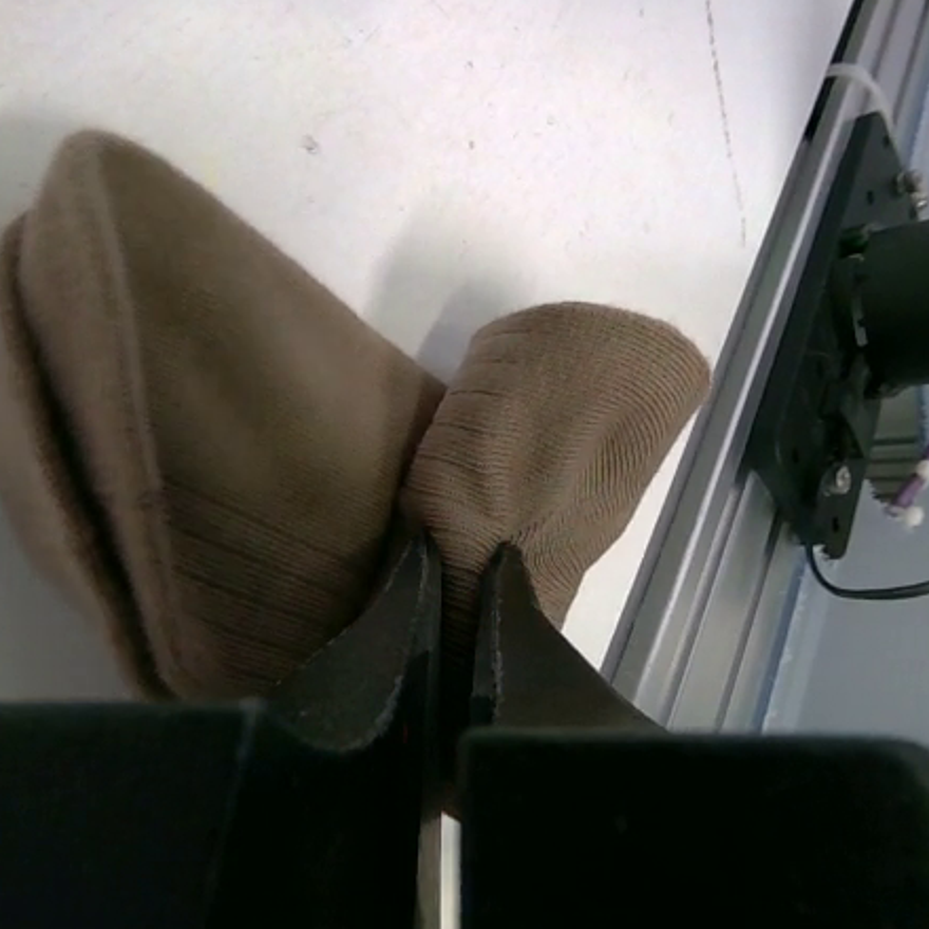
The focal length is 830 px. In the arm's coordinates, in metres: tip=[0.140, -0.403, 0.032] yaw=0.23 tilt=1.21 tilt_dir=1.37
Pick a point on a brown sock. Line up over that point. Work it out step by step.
Brown sock: at (201, 429)
Going straight down, the gripper lands at: (388, 559)
Offset right in the image ≈ -0.047 m
Offset up in the image ≈ 0.018 m
Image right, in the arm's axes = (cos(yaw), sin(yaw)) = (cos(0.23), sin(0.23)) = (0.974, 0.228)
Image up, in the arm's axes = (-sin(yaw), cos(yaw)) = (-0.228, 0.974)
Move = offset right · image right + offset up · image up = -0.047 · (0.974, 0.228) + 0.018 · (-0.228, 0.974) = (-0.050, 0.007) m
Goal = tip + move = (0.140, -0.403) + (-0.050, 0.007) = (0.090, -0.396) m
Length of the move = √((-0.050)² + 0.007²) = 0.050 m
Lined up already (within 0.02 m)? 0.050 ≥ 0.02, so no
